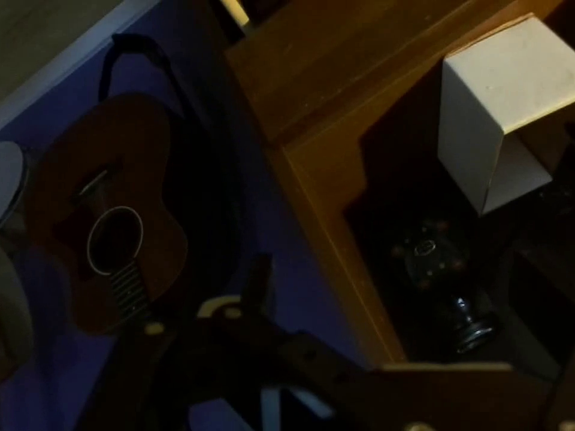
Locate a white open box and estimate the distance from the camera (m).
(520, 78), 0.32 m

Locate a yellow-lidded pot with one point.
Can't see any yellow-lidded pot.

